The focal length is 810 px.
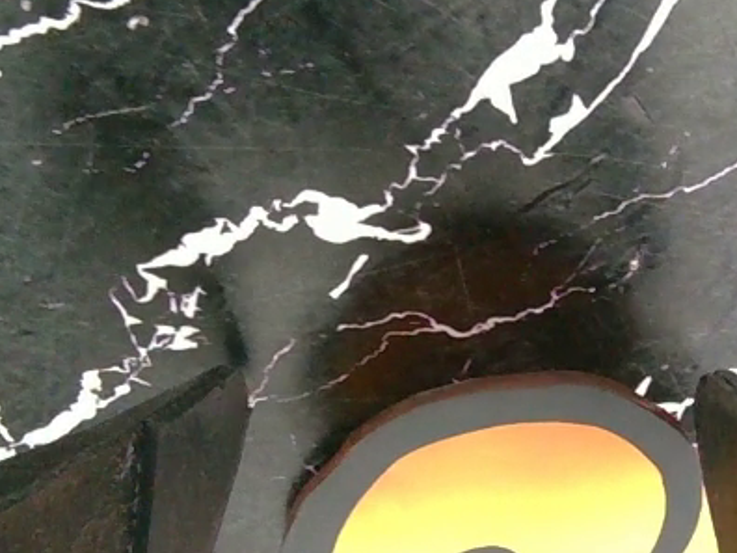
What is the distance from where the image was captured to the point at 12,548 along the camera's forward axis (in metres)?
0.086

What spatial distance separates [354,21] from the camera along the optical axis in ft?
0.379

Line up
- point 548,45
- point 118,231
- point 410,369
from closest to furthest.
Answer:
point 548,45 < point 118,231 < point 410,369

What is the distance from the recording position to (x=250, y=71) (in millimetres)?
121

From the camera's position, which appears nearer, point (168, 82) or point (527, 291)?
point (168, 82)

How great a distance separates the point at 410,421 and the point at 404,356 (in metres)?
0.013

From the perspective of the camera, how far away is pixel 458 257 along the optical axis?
0.143 metres

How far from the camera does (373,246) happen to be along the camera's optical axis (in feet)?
0.465

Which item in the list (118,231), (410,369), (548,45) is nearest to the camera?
(548,45)

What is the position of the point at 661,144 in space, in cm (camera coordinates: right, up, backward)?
(4.9, 2.2, -12.8)

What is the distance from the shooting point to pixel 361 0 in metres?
0.114

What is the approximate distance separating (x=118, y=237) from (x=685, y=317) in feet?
0.345

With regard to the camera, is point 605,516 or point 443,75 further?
point 605,516

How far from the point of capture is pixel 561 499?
0.532ft

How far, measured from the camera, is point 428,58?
0.119 meters

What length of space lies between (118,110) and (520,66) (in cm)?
5.9

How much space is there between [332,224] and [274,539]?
94mm

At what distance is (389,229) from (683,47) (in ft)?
0.184

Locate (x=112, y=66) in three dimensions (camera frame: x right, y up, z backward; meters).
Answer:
(-0.035, 0.029, -0.120)

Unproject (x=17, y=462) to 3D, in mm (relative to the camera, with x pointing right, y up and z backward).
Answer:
(-41, -22, -105)

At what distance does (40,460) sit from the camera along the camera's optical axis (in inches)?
4.13

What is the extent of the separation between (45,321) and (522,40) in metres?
0.095

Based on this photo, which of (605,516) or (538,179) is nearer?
(538,179)
